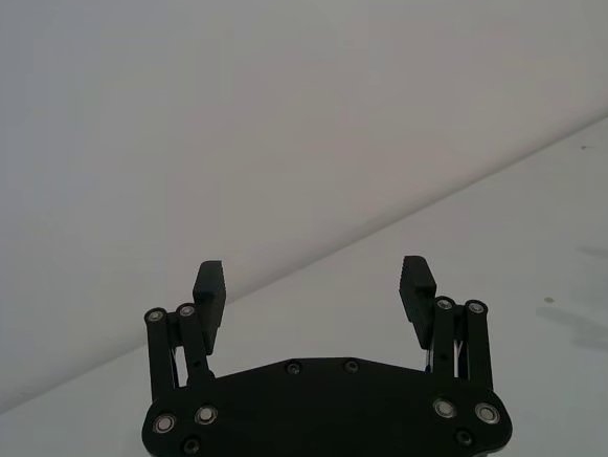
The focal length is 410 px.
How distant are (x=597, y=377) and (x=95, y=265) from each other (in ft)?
1.19

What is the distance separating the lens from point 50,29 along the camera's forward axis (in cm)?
25.6

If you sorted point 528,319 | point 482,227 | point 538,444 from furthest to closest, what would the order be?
point 482,227, point 528,319, point 538,444

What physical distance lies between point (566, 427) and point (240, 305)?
0.24 m

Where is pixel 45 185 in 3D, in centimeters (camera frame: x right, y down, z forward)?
(-18.4, -3.1, 28.9)

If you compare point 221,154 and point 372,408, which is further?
point 221,154

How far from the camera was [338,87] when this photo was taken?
36.3 centimetres

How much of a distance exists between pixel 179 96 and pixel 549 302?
1.061ft

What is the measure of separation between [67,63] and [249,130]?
13.8 cm

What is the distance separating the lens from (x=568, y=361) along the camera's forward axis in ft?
0.89

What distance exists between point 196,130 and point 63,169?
0.327 ft

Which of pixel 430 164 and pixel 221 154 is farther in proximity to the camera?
pixel 430 164

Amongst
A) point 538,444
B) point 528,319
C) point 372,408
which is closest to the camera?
point 372,408

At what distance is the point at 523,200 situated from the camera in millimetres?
442

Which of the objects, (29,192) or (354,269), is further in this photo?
(354,269)

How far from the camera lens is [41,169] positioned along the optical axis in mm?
284

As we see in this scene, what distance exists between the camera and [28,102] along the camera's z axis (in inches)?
10.49

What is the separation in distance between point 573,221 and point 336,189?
0.23m

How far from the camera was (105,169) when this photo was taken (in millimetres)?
304

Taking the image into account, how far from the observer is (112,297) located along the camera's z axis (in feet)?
1.12

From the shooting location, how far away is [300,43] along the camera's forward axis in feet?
1.09

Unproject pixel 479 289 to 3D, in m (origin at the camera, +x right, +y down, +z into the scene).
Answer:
(0.144, 0.050, 0.337)

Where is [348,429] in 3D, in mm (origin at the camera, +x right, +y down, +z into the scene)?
(10, 45, 92)
